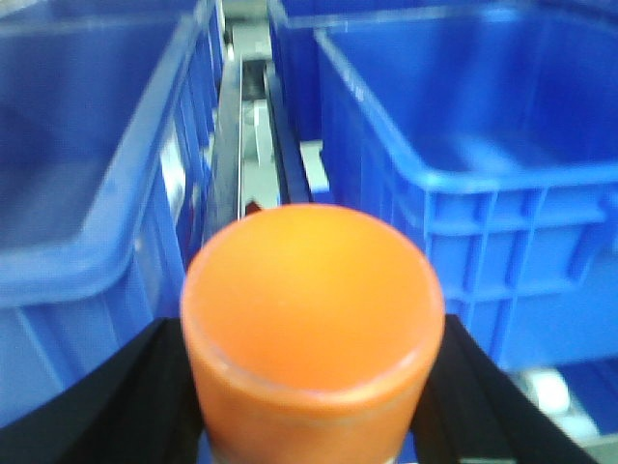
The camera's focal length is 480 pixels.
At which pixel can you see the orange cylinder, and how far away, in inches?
(311, 290), 3 inches

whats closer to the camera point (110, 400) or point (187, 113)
point (110, 400)

